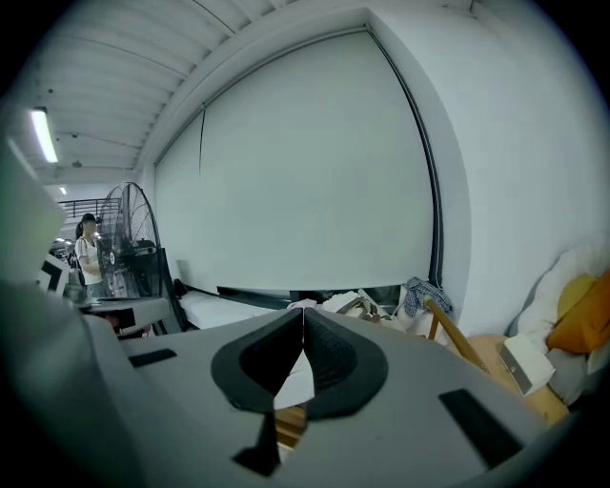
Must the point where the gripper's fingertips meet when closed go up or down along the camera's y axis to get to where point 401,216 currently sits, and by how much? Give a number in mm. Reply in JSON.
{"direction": "up", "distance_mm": 181}

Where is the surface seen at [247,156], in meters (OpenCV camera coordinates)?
(-0.417, -0.597, 0.892)

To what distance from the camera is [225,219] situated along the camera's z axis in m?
1.044

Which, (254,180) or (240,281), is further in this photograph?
(240,281)

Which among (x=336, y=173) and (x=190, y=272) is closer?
(x=336, y=173)

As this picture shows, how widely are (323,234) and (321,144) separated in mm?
516

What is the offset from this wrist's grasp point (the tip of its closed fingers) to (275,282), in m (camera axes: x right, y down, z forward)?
(-0.208, 0.236, 0.872)

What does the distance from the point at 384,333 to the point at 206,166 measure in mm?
1558

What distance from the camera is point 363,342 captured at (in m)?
0.058

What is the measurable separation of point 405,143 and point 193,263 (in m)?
2.060

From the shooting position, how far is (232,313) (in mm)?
1139

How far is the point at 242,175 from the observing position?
92.8 cm

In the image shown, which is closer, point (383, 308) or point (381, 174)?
point (381, 174)

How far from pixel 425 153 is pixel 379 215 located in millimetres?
429

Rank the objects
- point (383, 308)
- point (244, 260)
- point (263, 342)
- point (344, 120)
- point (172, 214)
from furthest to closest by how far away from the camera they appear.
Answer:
point (172, 214)
point (244, 260)
point (383, 308)
point (344, 120)
point (263, 342)

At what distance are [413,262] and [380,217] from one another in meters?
0.318

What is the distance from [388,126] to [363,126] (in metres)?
0.135

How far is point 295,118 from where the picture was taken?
0.738 meters

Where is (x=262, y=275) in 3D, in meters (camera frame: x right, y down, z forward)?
(-0.318, 0.250, 1.005)

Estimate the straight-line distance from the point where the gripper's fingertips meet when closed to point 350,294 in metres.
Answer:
0.758

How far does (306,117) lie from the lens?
71.6 centimetres

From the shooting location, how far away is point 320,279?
2.857 feet

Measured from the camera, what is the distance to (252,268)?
40.32 inches

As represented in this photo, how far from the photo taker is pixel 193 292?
1551 mm

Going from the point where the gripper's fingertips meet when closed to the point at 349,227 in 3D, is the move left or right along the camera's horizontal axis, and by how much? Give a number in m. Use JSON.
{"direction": "right", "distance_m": 0.237}

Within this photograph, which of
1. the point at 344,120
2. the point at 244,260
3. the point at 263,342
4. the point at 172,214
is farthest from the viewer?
the point at 172,214

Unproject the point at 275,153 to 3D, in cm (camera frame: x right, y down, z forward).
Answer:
(-19.3, -55.0, 81.8)
